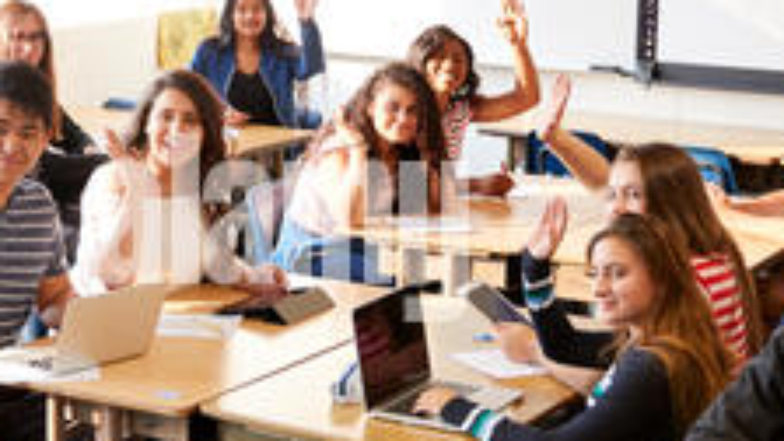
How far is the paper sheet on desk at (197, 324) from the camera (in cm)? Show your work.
Endpoints: (157, 325), (239, 327)
Real size ≈ 21.4 cm
Size in pixels = √((239 − 157)² + (327 − 325)²) = 82 px
Focal length ≈ 1780 px
Distance from the camera = focal length × real size / size in pixels = 1780 × 21.4 / 82 = 464.5 cm
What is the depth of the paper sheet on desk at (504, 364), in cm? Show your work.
Endpoints: (453, 358), (546, 372)
Real size ≈ 22.9 cm
Size in pixels = √((546 − 453)² + (372 − 358)²) = 94 px
Distance from the camera = focal length × real size / size in pixels = 1780 × 22.9 / 94 = 433.6 cm
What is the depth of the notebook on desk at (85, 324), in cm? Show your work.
Endpoints: (4, 359), (157, 330)
Real size ≈ 37.1 cm
Size in pixels = √((157 − 4)² + (359 − 330)²) = 156 px
Distance from the camera = focal length × real size / size in pixels = 1780 × 37.1 / 156 = 423.3 cm
